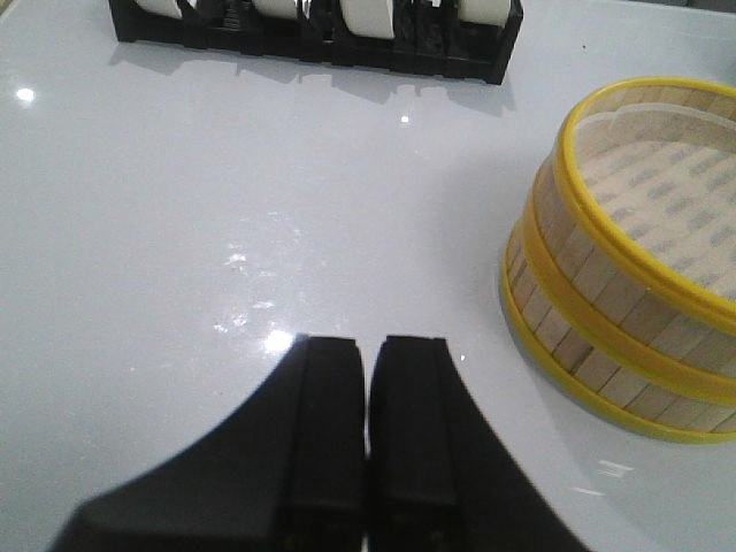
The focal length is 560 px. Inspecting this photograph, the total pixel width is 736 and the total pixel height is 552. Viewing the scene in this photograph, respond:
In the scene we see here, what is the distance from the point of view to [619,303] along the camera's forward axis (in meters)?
0.314

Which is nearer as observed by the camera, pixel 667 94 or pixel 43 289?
pixel 43 289

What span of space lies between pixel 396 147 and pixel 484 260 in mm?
145

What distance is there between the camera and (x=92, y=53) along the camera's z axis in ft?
1.848

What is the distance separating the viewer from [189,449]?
7.6 cm

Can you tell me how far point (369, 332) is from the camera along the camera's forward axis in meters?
0.395

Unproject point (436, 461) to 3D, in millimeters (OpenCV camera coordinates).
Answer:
(9, 29, 78)

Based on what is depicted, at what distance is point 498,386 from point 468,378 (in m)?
0.020

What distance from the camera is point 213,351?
37.2cm

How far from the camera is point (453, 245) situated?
1.496 ft

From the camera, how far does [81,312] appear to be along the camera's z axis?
0.380 meters

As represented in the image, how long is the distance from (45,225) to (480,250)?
33.2cm

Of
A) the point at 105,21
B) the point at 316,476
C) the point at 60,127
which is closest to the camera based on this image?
the point at 316,476

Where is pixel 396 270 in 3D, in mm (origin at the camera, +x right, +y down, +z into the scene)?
(21, 16, 433)

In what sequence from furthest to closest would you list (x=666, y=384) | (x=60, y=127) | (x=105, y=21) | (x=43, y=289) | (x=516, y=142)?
(x=105, y=21), (x=516, y=142), (x=60, y=127), (x=43, y=289), (x=666, y=384)

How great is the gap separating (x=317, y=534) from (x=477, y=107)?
55.5cm

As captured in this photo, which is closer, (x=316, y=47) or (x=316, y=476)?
(x=316, y=476)

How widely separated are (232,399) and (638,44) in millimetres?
647

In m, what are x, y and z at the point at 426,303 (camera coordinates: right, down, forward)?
(0.042, 0.039, 0.416)

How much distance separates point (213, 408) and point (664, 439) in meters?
0.288

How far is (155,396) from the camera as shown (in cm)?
34.9

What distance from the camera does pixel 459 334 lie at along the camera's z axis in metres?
0.402

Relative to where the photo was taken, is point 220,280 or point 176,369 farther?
point 220,280
